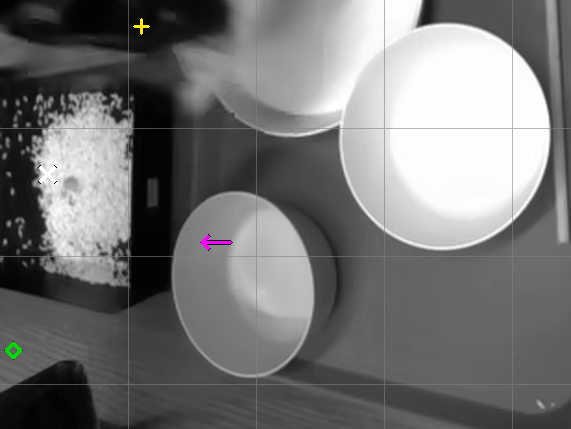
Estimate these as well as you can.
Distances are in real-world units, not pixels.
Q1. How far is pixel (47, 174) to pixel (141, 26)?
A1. Approx. 0.370 meters.

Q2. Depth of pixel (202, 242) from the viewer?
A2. Approx. 0.439 meters.

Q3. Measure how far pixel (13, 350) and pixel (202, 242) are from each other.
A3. Approx. 0.320 meters.

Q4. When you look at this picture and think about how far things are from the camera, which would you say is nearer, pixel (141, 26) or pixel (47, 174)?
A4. Pixel (141, 26).

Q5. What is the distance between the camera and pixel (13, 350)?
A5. Approx. 0.652 meters.

